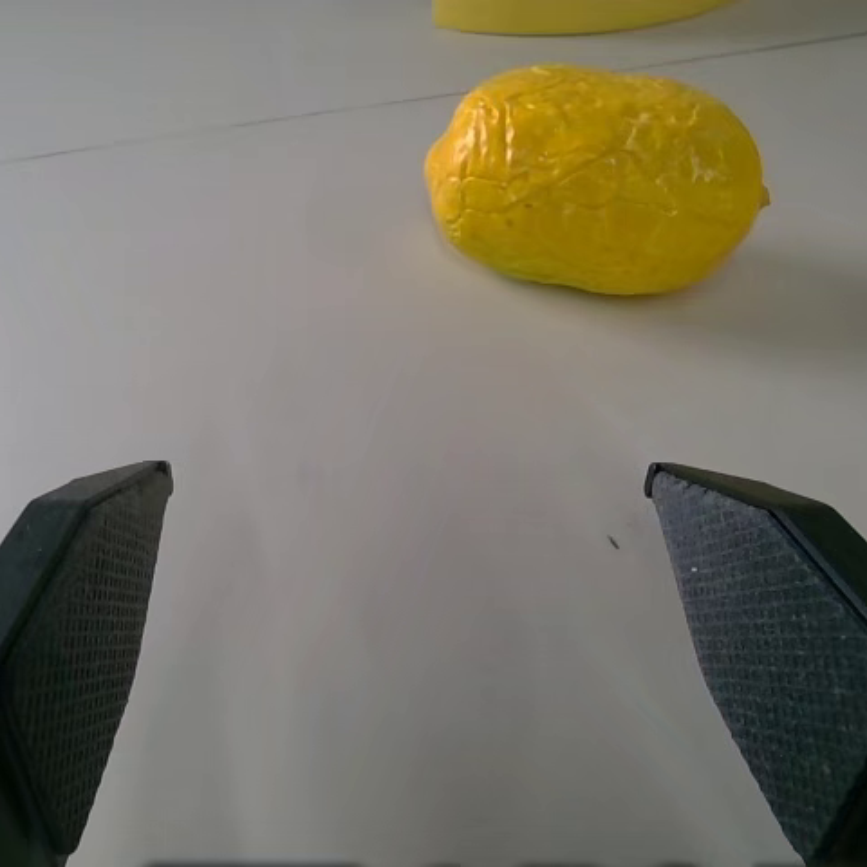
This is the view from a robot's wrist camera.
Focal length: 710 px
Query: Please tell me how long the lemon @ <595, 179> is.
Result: close to 8.2 cm
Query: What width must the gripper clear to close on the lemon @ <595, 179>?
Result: Around 5.2 cm, I'd say.
